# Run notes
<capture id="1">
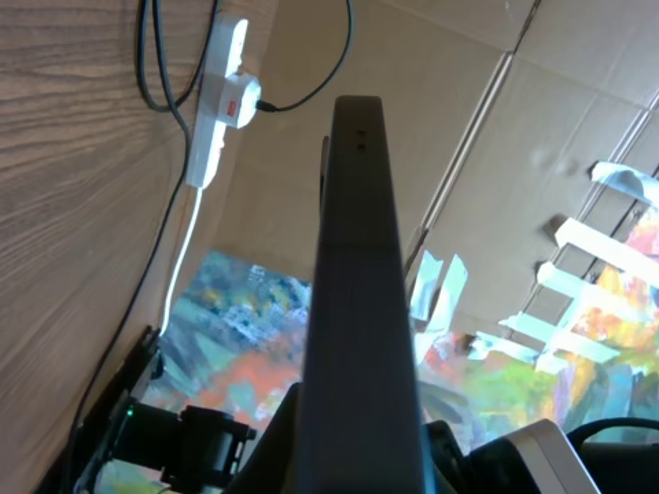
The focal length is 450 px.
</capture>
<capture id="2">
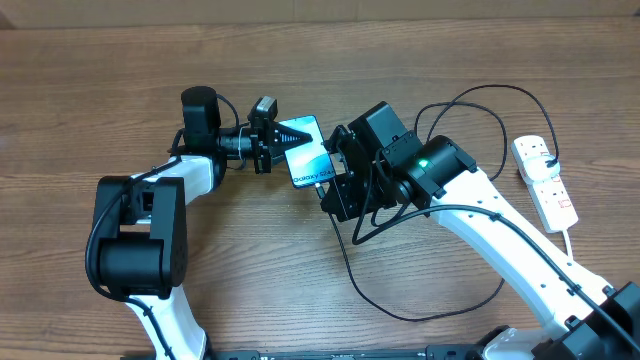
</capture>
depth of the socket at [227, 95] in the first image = 48.0 cm
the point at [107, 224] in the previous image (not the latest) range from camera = 35.4 cm
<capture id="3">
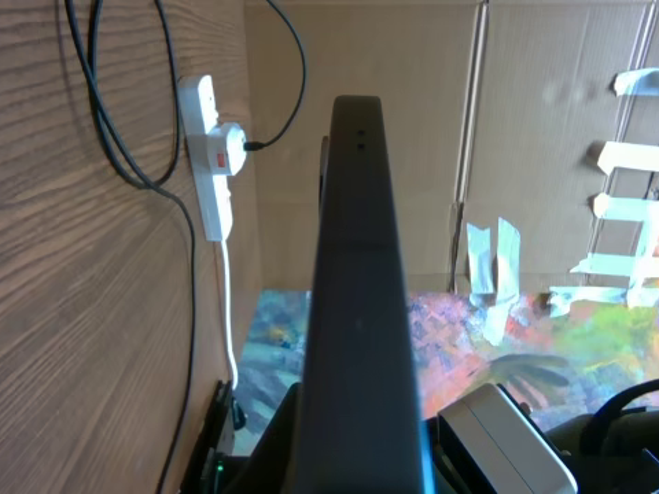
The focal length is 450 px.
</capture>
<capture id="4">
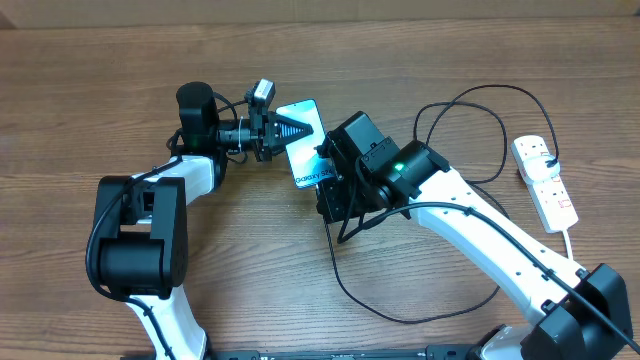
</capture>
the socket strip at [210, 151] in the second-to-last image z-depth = 50.4 cm
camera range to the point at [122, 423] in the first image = 47.8 cm
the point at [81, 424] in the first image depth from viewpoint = 44.7 cm
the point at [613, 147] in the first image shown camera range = 93.7 cm
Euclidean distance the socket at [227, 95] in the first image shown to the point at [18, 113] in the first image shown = 29.7 cm
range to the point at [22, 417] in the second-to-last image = 24.1 cm
